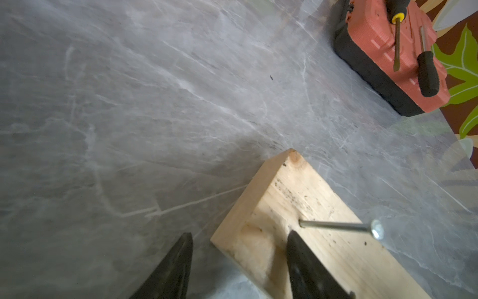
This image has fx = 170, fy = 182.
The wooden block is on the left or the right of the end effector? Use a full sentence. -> In this image, the wooden block sits on the gripper's right.
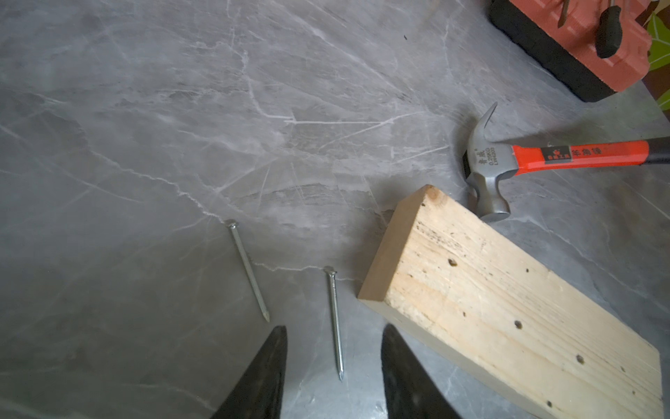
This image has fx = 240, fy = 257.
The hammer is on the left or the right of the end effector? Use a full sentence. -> In this image, the hammer sits on the gripper's right.
